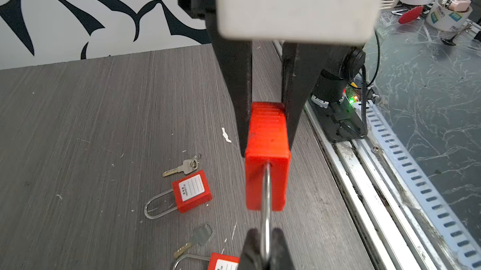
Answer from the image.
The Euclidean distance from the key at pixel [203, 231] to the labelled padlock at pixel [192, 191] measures 0.050 m.
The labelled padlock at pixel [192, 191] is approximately 0.034 m in width.
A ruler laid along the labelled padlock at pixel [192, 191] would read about 0.096 m.
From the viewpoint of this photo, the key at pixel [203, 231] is 0.291 m away.
